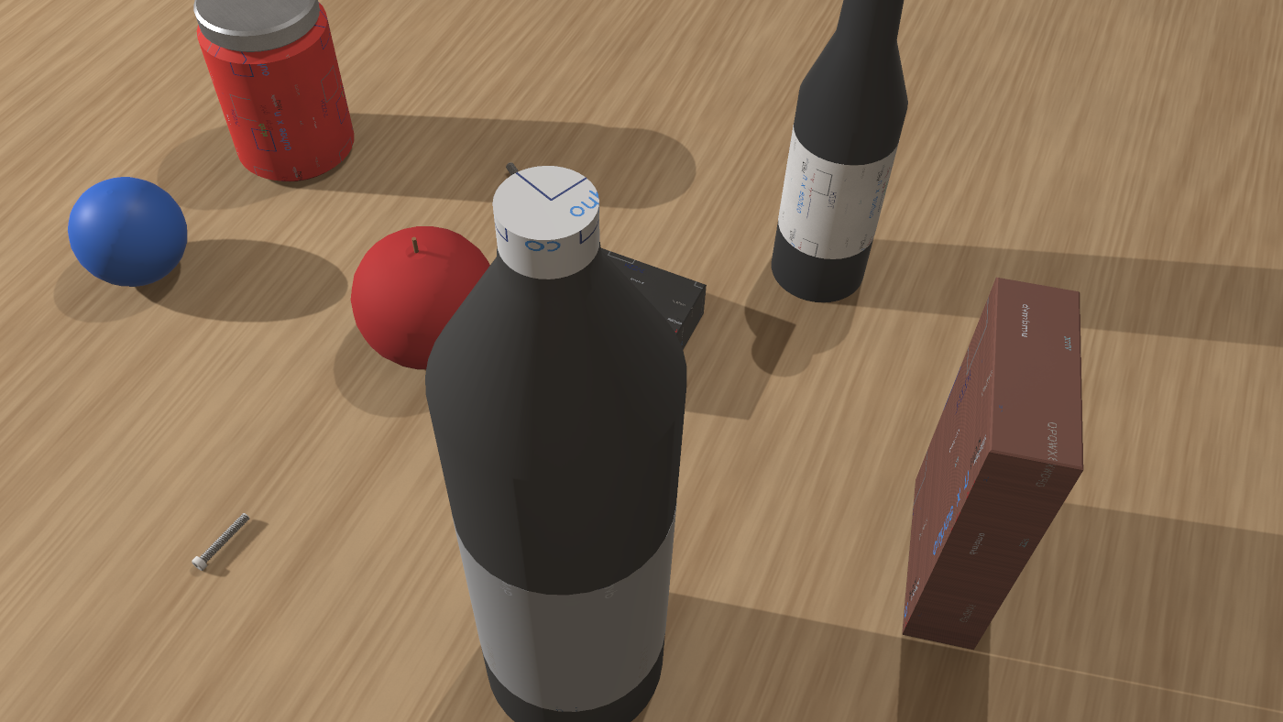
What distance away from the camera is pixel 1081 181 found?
2.572 ft

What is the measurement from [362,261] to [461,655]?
227 millimetres

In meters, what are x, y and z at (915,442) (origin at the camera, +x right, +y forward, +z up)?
(0.157, 0.646, -0.047)

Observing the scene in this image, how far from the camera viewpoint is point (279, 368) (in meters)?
0.669

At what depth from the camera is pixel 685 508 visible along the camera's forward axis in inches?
24.22

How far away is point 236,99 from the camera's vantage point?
70.9 centimetres

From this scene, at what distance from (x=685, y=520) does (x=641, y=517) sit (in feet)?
0.734

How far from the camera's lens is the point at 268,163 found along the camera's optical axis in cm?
74.8

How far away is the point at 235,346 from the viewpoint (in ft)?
2.226

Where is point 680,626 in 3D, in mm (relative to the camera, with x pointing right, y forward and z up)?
(20, 573, -135)

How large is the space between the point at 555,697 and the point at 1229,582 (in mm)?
364

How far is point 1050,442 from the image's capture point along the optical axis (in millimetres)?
442

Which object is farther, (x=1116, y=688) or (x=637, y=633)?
(x=1116, y=688)

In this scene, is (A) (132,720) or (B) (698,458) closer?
(A) (132,720)

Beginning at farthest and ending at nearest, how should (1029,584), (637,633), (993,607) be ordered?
(1029,584), (993,607), (637,633)

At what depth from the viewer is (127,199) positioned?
0.662 meters

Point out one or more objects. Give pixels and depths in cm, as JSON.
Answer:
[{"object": "box", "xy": [996, 462], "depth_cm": 44.3}, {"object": "ball", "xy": [127, 232], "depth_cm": 65.9}]

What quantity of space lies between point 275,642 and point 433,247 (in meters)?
0.224
